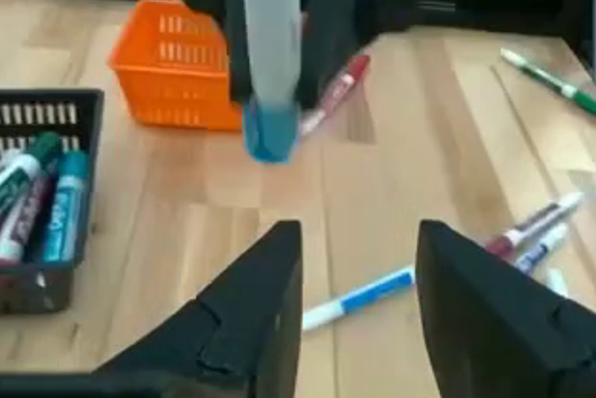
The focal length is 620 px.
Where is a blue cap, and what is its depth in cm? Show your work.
Pixel: (269, 134)
Edges: (244, 132), (298, 132)
Size in pixels = 298 - 244 = 54 px
Physical size ≈ 1.4 cm
Distance from the camera = focal length × physical size / size in pixels = 620 × 1.4 / 54 = 16.1 cm
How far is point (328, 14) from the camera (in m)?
0.15
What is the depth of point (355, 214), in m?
0.42
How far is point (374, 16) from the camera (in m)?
0.18
